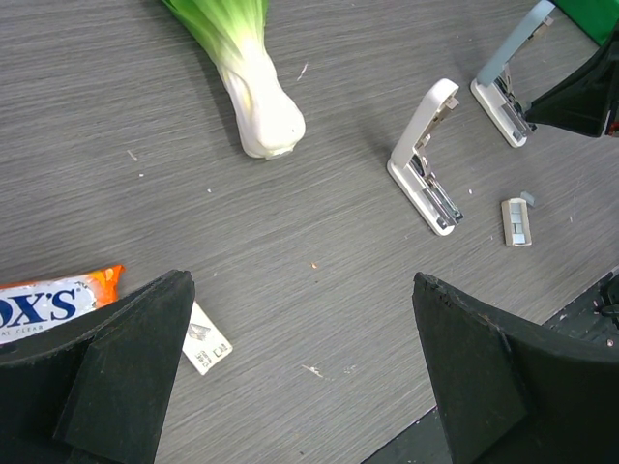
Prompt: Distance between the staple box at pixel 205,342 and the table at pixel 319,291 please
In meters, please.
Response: 0.115

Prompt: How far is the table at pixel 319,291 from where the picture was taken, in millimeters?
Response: 360

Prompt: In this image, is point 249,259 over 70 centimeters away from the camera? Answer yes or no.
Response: No.

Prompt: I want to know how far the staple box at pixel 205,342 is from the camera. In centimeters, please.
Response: 29.8

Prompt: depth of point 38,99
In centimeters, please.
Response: 28.9

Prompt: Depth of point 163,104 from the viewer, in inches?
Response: 12.8

